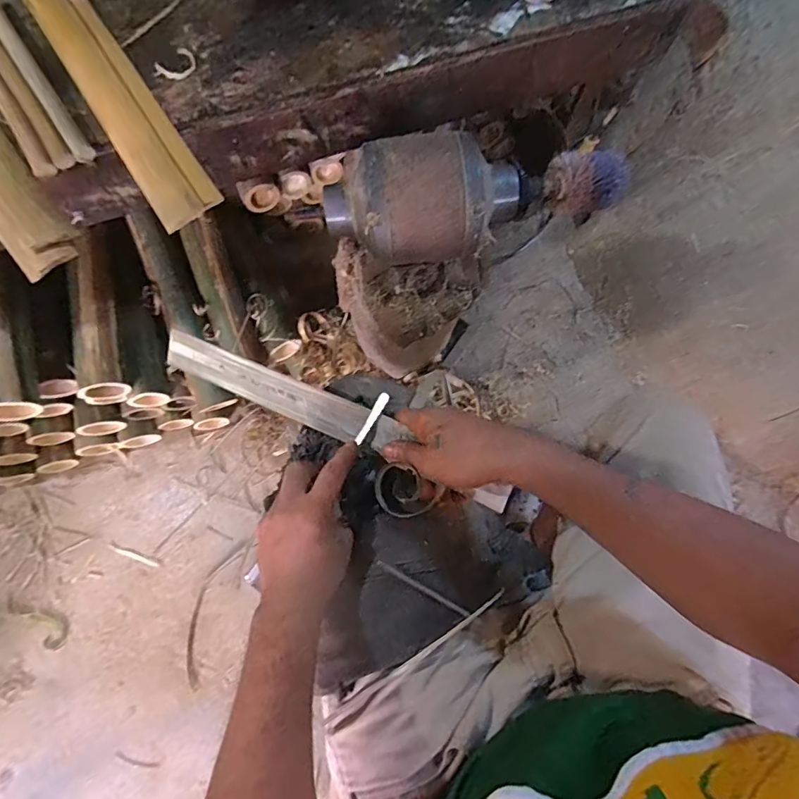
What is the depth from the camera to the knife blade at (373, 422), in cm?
44.2
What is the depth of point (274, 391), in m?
0.469
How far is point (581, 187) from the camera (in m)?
0.554
